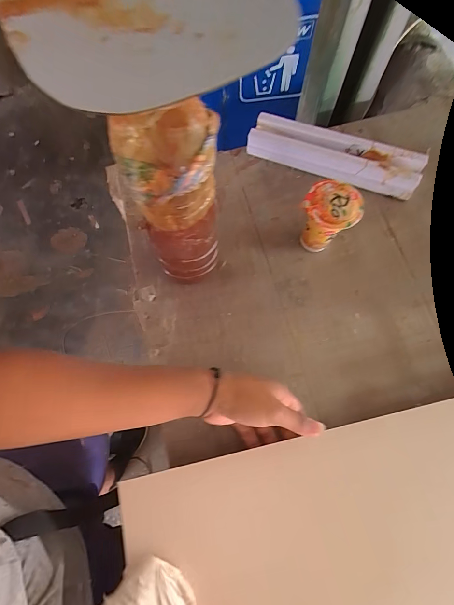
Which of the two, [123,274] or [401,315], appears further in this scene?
[123,274]

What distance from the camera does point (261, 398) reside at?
31.9 cm

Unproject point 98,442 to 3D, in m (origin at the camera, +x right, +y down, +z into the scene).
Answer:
(-0.275, 0.300, 0.672)

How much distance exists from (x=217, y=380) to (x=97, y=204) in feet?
4.568

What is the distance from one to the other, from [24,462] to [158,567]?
253 millimetres

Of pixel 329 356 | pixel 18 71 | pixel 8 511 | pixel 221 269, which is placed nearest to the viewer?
pixel 8 511

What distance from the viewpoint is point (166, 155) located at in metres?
0.238

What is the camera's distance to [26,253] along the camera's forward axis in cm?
143.8

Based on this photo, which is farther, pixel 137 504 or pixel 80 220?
pixel 80 220

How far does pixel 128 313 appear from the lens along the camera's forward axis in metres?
1.321

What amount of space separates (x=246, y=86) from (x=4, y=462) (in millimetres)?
1039

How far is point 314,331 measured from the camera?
44.3 centimetres

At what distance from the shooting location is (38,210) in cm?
150.8

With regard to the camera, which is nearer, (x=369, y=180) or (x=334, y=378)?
(x=334, y=378)

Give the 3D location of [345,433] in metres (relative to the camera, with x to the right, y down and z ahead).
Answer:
(0.139, 0.155, 0.369)

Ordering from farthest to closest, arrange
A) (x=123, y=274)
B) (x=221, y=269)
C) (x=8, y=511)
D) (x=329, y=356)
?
1. (x=123, y=274)
2. (x=221, y=269)
3. (x=329, y=356)
4. (x=8, y=511)

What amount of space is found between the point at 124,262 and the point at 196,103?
1.266m

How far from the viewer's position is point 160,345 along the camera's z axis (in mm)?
435

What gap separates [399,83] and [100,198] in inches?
49.53

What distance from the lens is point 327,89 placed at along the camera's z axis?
0.539 metres

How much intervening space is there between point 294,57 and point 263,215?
628 millimetres

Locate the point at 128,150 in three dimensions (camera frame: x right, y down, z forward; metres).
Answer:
(-0.073, -0.113, 0.234)

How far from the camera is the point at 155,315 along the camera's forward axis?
0.449 m
